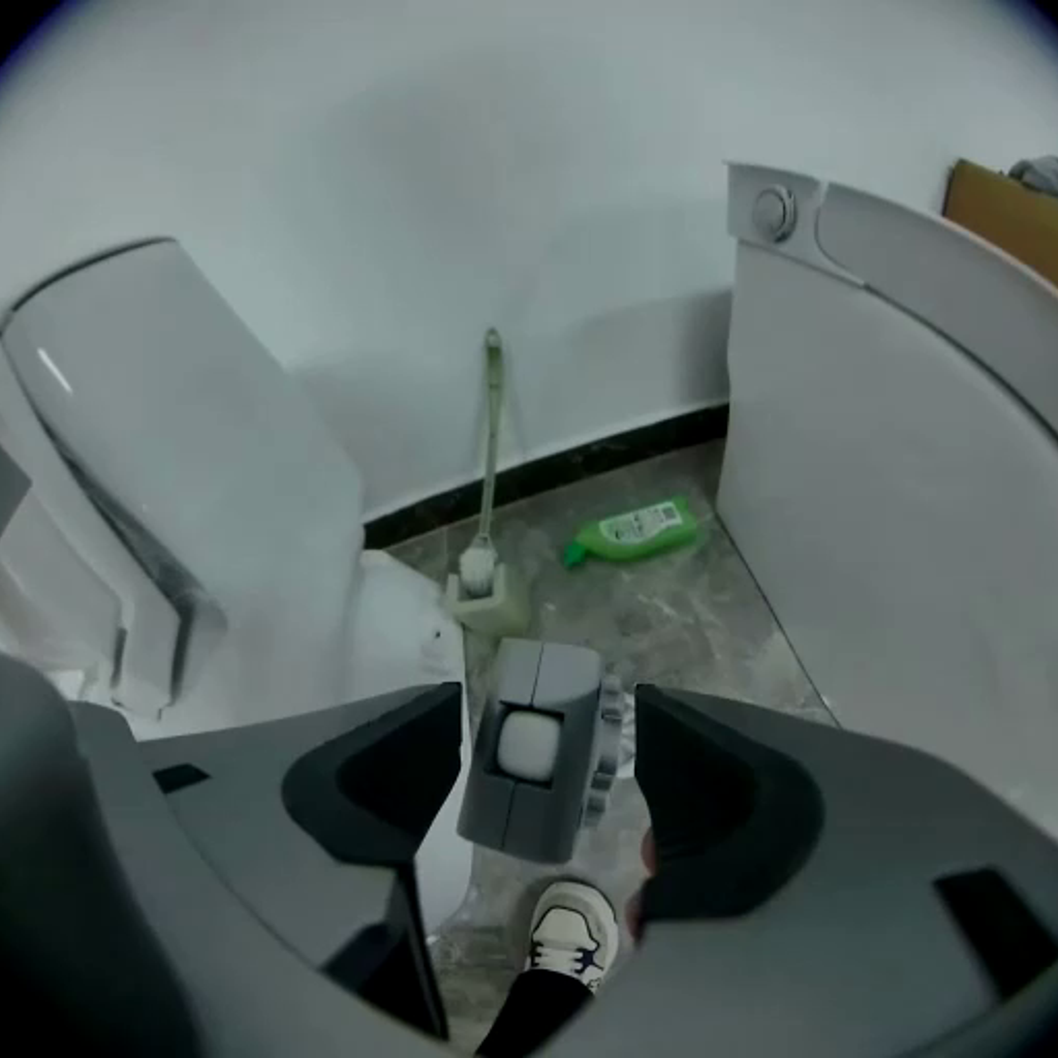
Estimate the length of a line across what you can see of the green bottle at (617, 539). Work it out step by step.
Physical size ≈ 22.1 cm
Endpoints: (565, 556), (693, 517)
Apparent size = √((693 − 565)² + (556 − 517)²) = 134 px
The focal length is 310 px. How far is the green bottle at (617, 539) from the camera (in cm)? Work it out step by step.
Distance from the camera = focal length × physical size / apparent size = 310 × 22.1 / 134 = 51.1 cm
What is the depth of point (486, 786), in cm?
8.4
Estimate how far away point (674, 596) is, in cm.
46.4
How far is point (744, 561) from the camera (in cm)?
46.5
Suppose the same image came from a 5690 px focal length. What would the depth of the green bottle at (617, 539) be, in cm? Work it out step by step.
Distance from the camera = focal length × physical size / apparent size = 5690 × 22.1 / 134 = 938.4 cm
